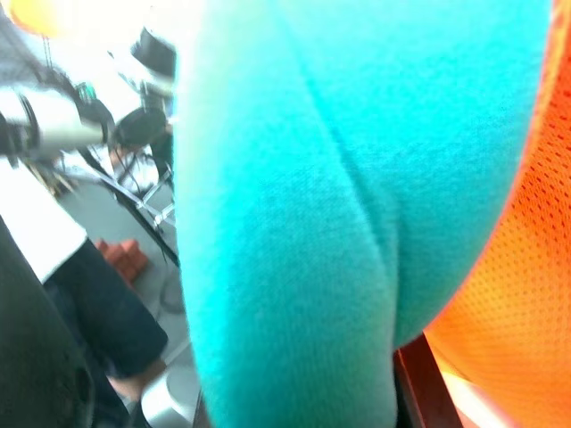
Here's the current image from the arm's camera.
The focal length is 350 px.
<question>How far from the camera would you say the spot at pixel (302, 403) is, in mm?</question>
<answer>around 54 mm</answer>
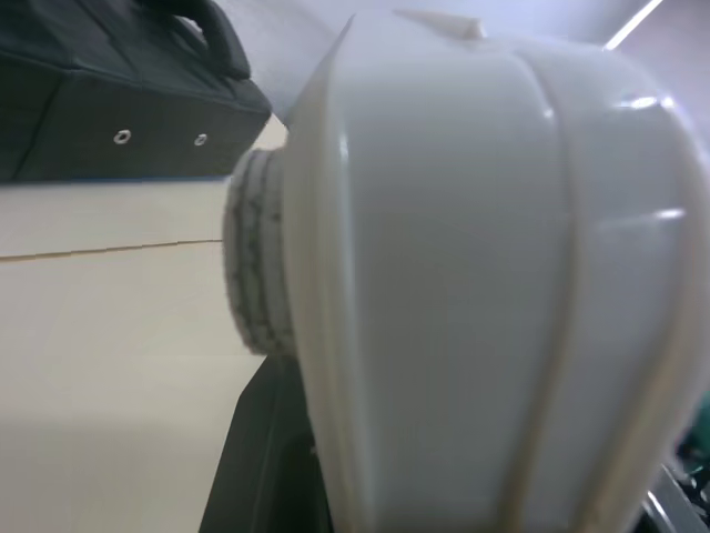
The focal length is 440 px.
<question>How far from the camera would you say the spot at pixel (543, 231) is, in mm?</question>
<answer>around 51 mm</answer>
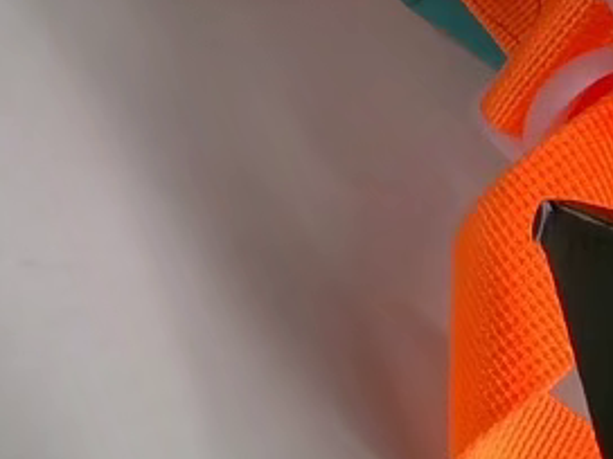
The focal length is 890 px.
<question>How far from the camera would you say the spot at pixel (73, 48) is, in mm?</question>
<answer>around 167 mm</answer>
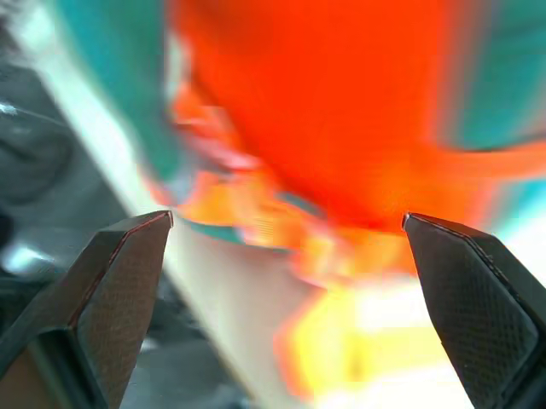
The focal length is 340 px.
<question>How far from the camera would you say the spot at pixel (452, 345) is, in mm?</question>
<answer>around 77 mm</answer>
